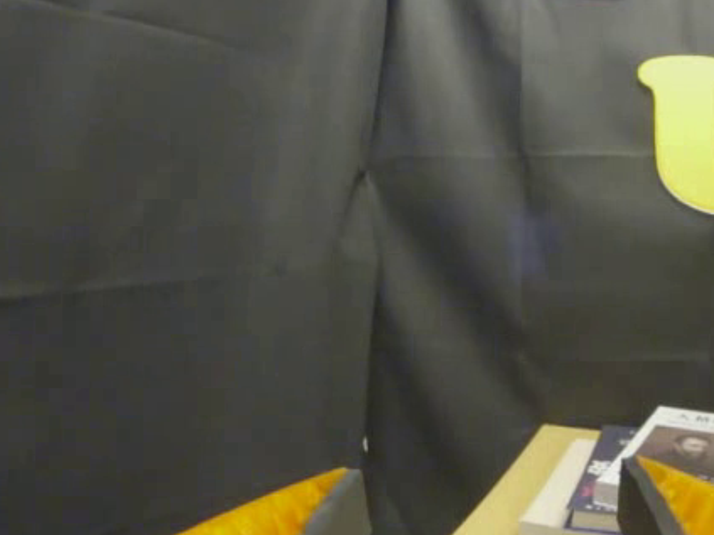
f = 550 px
Prompt: Please report the distance between the lens and the spot at pixel (93, 419).
Response: About 69.8 centimetres from the camera.

Prompt: Nearer to camera: the spot at pixel (615, 356), or the spot at pixel (387, 26)?
Response: The spot at pixel (615, 356) sits closer.

Prompt: i need the depth for the spot at pixel (210, 151)
Response: That's 80.8 centimetres.

Prompt: What's the z-distance of the spot at pixel (269, 446) from the camera?
Response: Around 89.6 centimetres.

Prompt: What's the depth of the spot at pixel (584, 145) in this frame?
Response: Its depth is about 86.5 centimetres.

